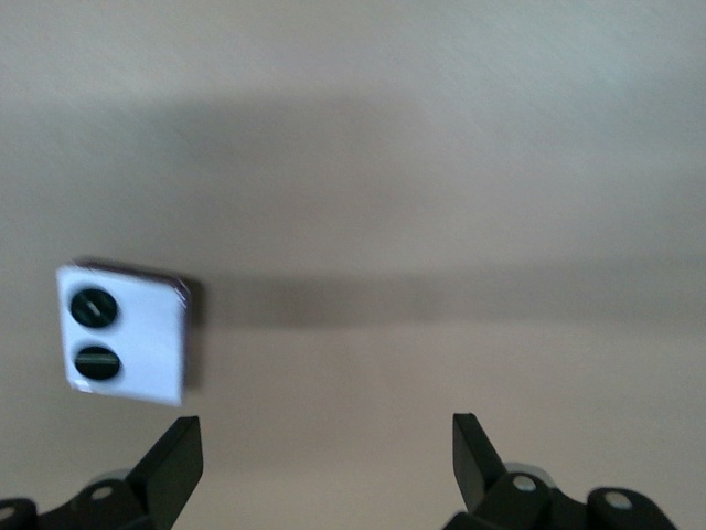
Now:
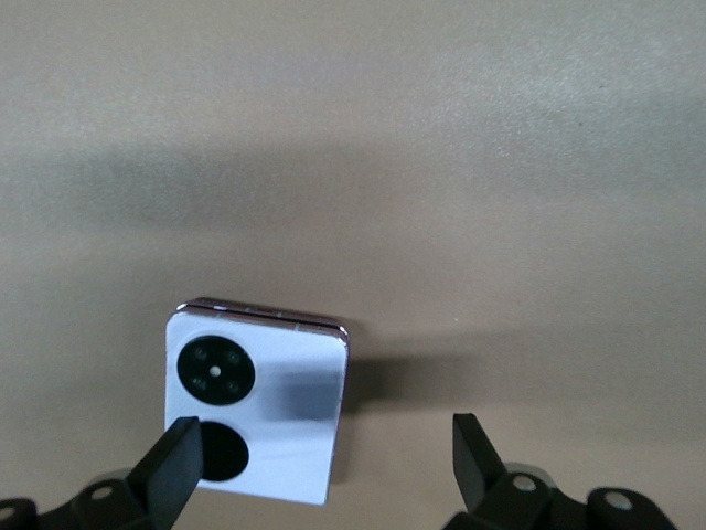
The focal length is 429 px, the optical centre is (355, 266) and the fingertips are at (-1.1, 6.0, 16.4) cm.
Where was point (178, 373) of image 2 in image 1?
[70, 310]
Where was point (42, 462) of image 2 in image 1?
out of view
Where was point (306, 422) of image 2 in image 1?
[157, 344]
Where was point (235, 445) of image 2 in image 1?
[110, 358]
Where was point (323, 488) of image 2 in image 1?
[175, 388]
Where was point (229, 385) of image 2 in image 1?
[104, 319]
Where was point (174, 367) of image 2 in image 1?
[68, 306]
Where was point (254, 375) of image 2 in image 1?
[119, 313]
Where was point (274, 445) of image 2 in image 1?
[138, 358]
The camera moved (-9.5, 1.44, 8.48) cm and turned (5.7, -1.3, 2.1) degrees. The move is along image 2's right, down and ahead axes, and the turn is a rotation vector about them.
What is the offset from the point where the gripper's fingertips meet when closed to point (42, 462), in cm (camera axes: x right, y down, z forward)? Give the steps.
Same point in image 1: out of view, so can't triangulate
Estimated depth ≈ 20.8 cm
Right of the camera ≈ -15.4 cm
Down from the camera ≈ 9.6 cm
Offset = (right, down, depth) - fingertips = (-15.4, 9.6, 20.8) - (-1.1, 6.0, 16.4) = (-14.3, 3.6, 4.4) cm
Is that point where the fingertips would close? no
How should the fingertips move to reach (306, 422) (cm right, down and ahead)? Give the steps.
Same point in image 1: (157, 344)
Lens distortion: small
Corrected for the turn = (157, 344) rotated by (-5.7, 1.3, -2.1) degrees = (168, 395)
Parallax in x = 168 - 306 = -138 px
Pixels from centre = 168 - 355 = -187 px
Depth = (focal length × move right - pixels from centre × move ahead) / parallax = (429 × (-9.5) - (-187) × 8.48) / (-138) = (-4075.5 - (-1585.76)) / (-138) = -2489.74 / (-138) = 18.0 cm
Right of the camera = (x - centre x) × depth / focal length = (306 - 355) × 18.0 / 429 = -2.1 cm
Down from the camera = (y - centre y) × depth / focal length = (422 - 266) × 18.0 / 429 = 6.5 cm
Offset = (right, down, depth) - fingertips = (-2.1, 6.5, 18.0) - (-1.1, 6.0, 16.4) = (-1.0, 0.5, 1.6) cm
Is that point where the fingertips would close? no
